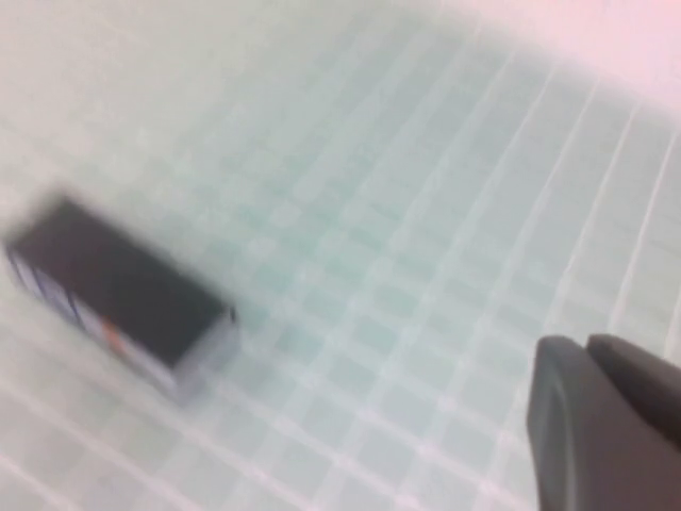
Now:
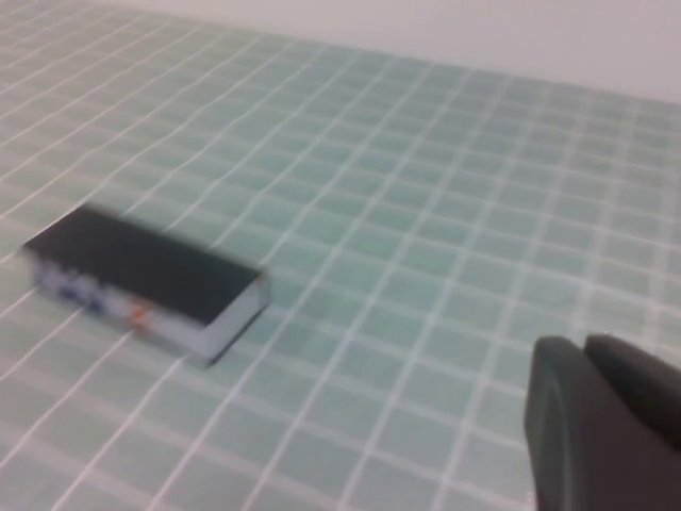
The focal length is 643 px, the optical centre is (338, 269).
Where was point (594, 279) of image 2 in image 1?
hidden
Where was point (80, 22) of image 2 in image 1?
out of view
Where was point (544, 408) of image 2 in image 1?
on the gripper
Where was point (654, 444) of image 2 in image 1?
on the gripper
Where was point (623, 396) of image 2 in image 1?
on the gripper
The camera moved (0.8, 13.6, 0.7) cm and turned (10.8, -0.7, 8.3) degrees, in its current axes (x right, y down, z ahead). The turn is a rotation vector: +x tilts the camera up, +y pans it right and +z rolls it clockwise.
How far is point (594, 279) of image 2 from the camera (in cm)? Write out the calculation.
In image 1: hidden, so can't triangulate
Depth ≈ 51.2 cm
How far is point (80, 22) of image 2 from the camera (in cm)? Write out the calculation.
In image 1: out of view, so can't triangulate
Depth ≈ 89.9 cm
